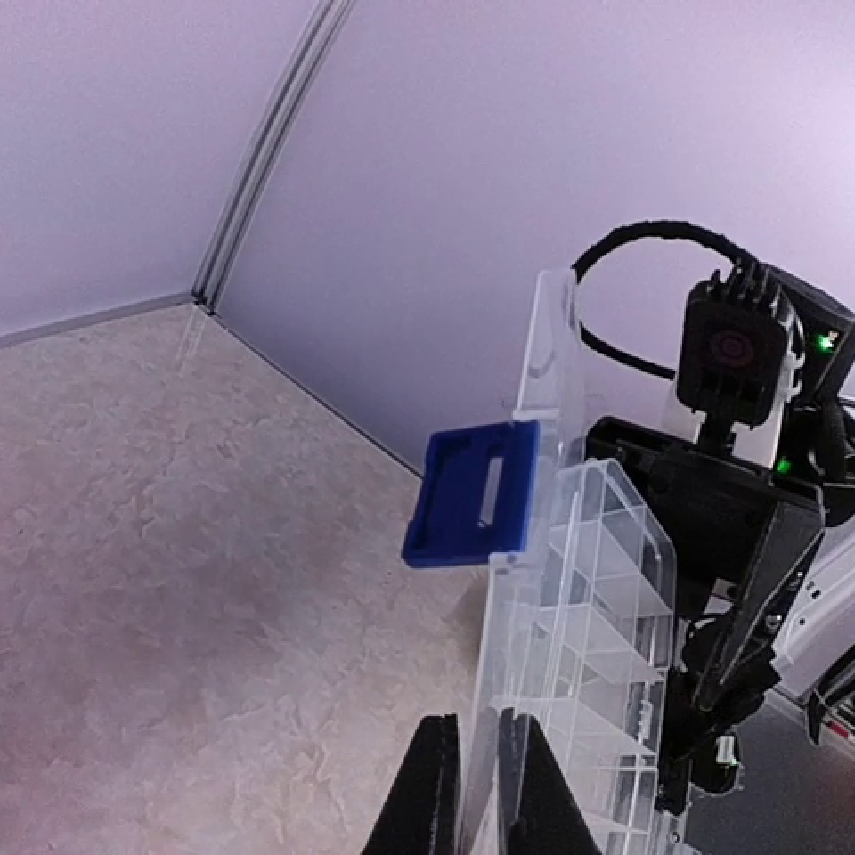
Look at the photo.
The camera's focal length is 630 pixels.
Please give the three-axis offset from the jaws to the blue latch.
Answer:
The three-part move needed to put the fingertips on the blue latch is 0.0 inches to the left, 1.3 inches up and 0.7 inches forward.
